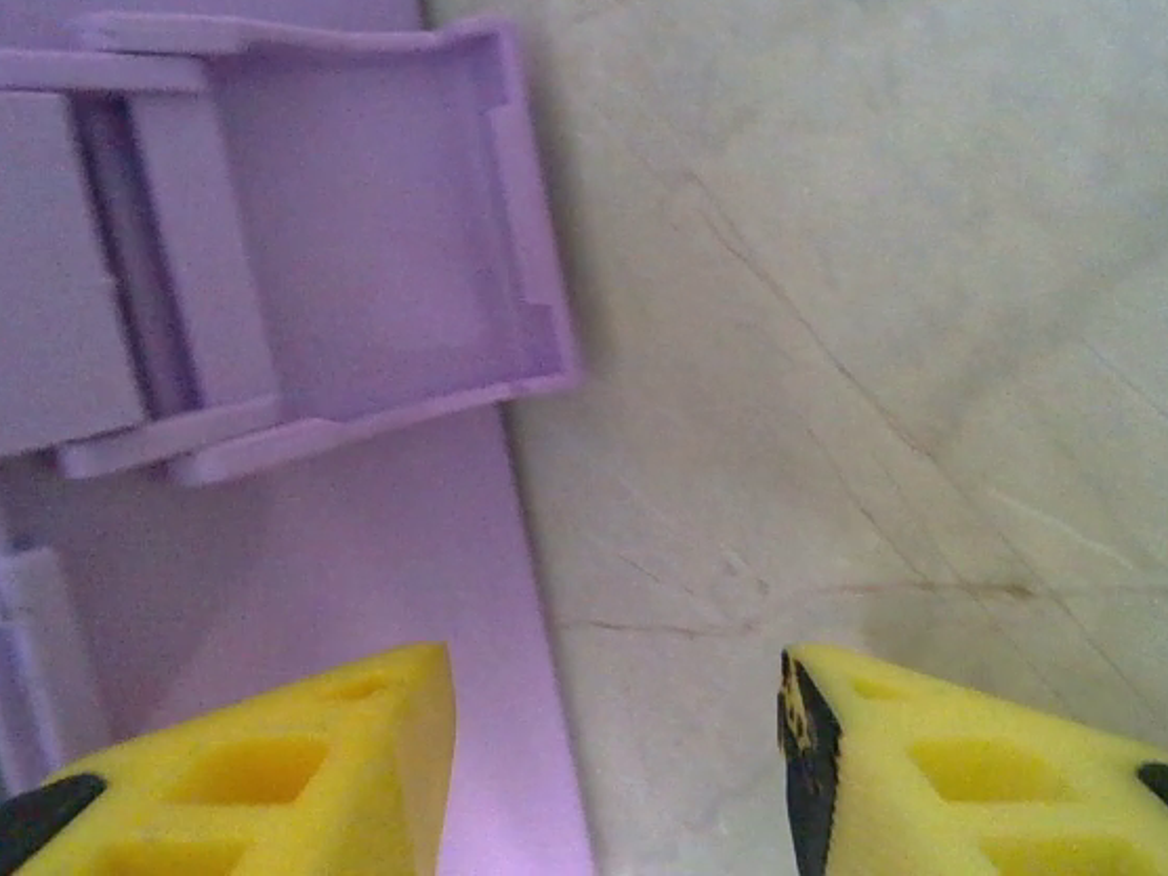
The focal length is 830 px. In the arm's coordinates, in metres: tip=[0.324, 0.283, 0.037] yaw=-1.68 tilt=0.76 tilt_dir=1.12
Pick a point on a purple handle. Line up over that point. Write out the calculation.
Purple handle: at (297, 246)
Going straight down, the gripper lands at: (732, 606)
Error right in the picture ≈ -0.036 m
Error up in the picture ≈ 0.048 m
Picture right, in the arm's axes = (cos(yaw), sin(yaw)) = (cos(-1.68), sin(-1.68)) = (-0.109, -0.994)
Picture up, in the arm's axes = (-sin(yaw), cos(yaw)) = (0.994, -0.109)
Move = error right × picture right + error up × picture up = -0.036 × (-0.109, -0.994) + 0.048 × (0.994, -0.109) = (0.052, 0.031) m
Target = tip + move = (0.324, 0.283) + (0.052, 0.031) = (0.376, 0.314) m
Length of the move = √(0.052² + 0.031²) = 0.061 m
Lined up to begin with (within 0.02 m)? 0.061 ≥ 0.02, so no
